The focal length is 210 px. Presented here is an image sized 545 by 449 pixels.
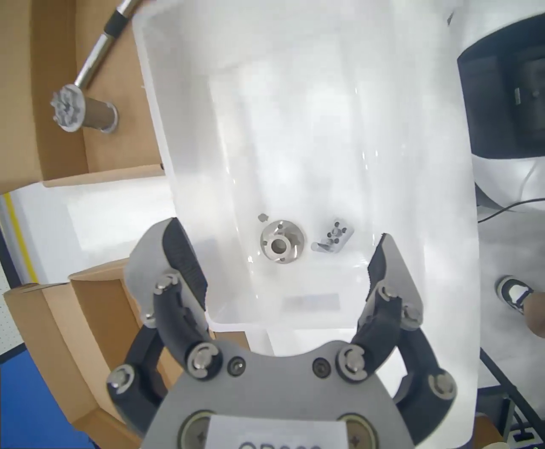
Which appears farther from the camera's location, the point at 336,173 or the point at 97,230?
the point at 97,230

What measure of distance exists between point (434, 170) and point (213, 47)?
0.924ft

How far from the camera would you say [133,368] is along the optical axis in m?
0.068

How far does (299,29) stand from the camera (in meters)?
0.207

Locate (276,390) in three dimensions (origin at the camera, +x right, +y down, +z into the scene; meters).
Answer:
(0.003, 0.044, 0.054)

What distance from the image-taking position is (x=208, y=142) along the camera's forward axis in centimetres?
25.0

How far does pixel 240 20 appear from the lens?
21.7cm

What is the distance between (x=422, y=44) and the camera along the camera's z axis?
18.2cm

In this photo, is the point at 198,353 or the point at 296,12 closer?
the point at 198,353

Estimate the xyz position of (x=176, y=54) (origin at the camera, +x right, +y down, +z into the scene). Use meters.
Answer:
(-0.090, -0.171, 0.192)

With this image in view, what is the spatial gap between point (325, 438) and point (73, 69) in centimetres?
46.3

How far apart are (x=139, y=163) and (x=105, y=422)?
0.485 m

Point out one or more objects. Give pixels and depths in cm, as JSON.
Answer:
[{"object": "small drilled bracket", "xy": [333, 240], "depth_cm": 24.3}, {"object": "round metal flange", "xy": [281, 247], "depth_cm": 25.1}]

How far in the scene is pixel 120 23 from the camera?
23.4 centimetres

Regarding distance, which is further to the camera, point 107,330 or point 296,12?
point 107,330

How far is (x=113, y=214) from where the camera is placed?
30.1cm

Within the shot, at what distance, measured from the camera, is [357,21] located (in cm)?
19.2

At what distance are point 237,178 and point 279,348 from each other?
0.249 metres
